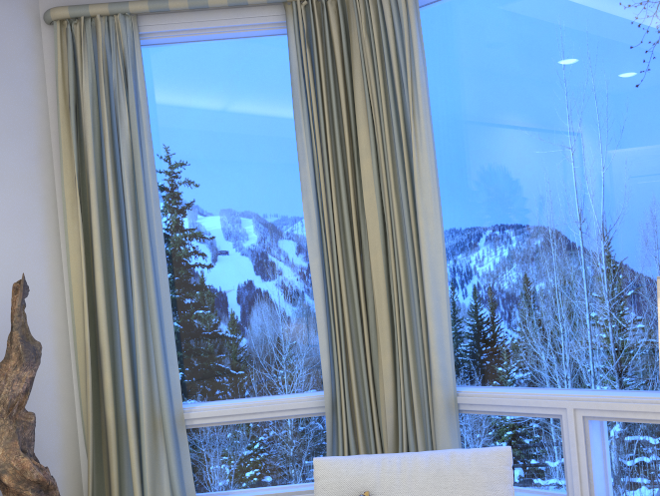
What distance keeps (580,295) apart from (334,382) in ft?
3.39

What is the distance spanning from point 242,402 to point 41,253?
0.97 m

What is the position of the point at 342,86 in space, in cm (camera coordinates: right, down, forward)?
(5, -63, 346)

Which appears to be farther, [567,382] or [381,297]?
[381,297]

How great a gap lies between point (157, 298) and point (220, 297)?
0.27m

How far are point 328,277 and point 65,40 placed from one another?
53.9 inches

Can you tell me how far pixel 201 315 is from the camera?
354 cm

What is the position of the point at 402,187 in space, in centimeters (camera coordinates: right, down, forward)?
(27, -23, 333)

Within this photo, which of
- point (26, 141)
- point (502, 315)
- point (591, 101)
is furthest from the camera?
point (26, 141)

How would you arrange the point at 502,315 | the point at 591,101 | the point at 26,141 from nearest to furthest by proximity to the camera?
1. the point at 591,101
2. the point at 502,315
3. the point at 26,141

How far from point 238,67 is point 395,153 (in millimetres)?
749

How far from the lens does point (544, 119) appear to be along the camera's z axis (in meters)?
3.03

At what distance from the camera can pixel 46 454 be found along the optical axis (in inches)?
131

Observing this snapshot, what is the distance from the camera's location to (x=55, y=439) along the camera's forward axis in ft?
11.0

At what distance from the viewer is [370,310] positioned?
3451mm

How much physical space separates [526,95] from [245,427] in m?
1.65

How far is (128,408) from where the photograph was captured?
3.34 m

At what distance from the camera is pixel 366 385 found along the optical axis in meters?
3.43

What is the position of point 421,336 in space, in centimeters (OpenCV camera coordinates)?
(34, 33, 330)

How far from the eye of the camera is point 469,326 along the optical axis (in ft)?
10.8

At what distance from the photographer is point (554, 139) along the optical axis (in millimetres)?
3010

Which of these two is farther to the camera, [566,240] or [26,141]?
[26,141]

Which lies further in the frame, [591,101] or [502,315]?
[502,315]
